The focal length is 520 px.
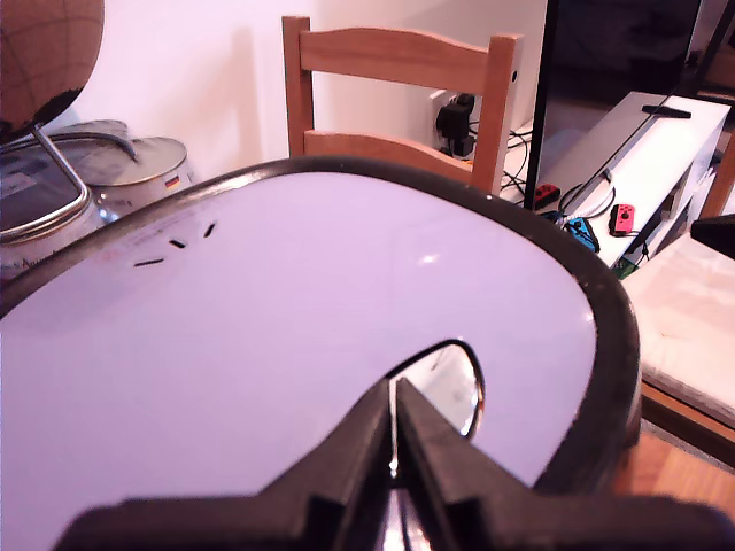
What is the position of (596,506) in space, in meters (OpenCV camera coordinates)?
(0.024, 0.025, 0.056)

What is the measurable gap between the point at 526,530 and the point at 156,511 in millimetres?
40

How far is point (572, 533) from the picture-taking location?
0.172 feet

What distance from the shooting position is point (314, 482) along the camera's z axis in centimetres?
8.4

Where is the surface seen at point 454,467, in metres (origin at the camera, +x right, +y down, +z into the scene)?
(0.014, 0.032, 0.087)

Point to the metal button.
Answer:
(449, 386)

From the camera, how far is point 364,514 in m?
0.09

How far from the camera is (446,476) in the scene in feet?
0.28

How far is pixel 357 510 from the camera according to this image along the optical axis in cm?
8.3

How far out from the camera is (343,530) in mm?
74

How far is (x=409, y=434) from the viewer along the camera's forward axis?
0.339 feet

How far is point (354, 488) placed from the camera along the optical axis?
0.08 m
